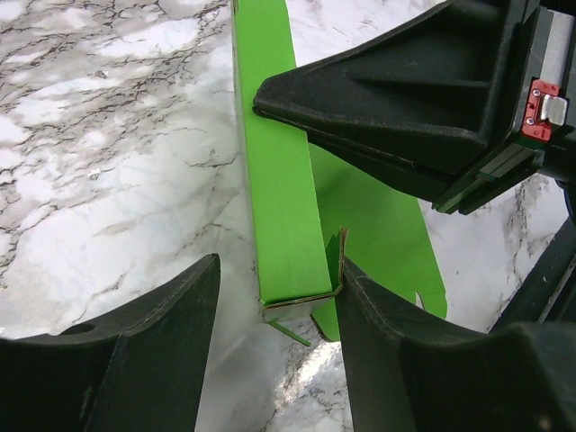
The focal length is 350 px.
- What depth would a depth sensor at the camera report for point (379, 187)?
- 9.8 inches
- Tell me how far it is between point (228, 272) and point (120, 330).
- 4.6 inches
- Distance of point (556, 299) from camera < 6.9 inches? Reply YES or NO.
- NO
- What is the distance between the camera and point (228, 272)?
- 7.5 inches
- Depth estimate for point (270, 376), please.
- 6.9 inches
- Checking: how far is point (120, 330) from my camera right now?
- 2.9 inches
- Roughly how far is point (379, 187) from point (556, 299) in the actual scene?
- 6.6 inches
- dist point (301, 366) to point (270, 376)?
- 0.7 inches
